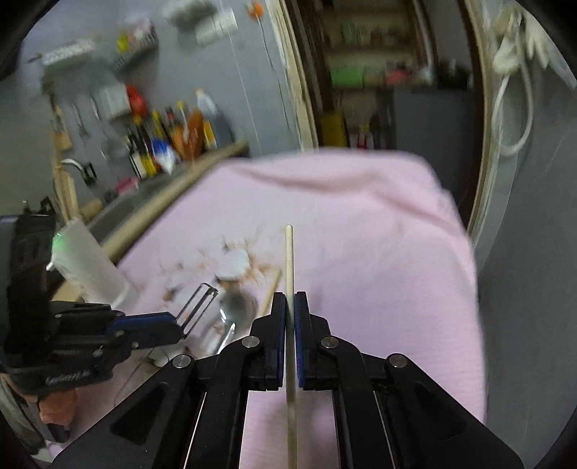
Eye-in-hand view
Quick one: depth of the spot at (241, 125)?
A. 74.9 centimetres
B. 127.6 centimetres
A
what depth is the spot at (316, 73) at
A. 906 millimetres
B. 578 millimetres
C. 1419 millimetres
C
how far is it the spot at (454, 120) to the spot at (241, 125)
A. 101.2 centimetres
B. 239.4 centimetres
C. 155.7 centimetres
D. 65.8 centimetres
A
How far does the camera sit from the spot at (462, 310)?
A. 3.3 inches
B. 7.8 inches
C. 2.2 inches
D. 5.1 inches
D
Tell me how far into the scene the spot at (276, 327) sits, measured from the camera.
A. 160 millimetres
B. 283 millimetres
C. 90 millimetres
C
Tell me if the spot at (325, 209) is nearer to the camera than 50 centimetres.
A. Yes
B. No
A
